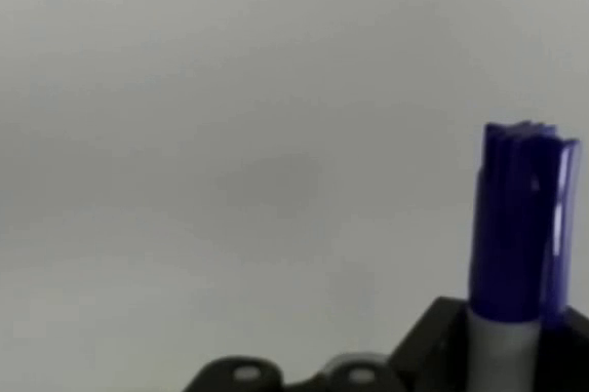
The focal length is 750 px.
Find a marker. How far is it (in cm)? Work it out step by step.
Pixel: (528, 158)
Endpoints: (469, 305), (561, 313)
Span in the image = sqrt((561 - 469)**2 + (313 - 305)**2) = 92 px
Actual span ~ 1.8 cm
Depth = focal length * actual span / span in the image = 750 * 1.8 / 92 = 14.7 cm
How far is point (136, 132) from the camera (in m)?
0.207
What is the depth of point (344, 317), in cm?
23.1
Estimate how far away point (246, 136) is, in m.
0.209
